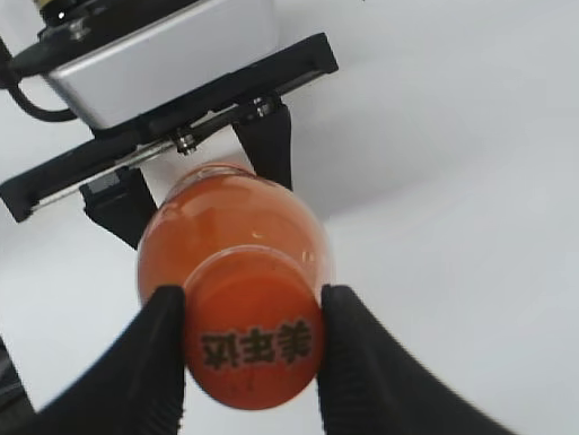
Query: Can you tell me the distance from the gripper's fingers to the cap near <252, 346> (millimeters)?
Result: 10mm
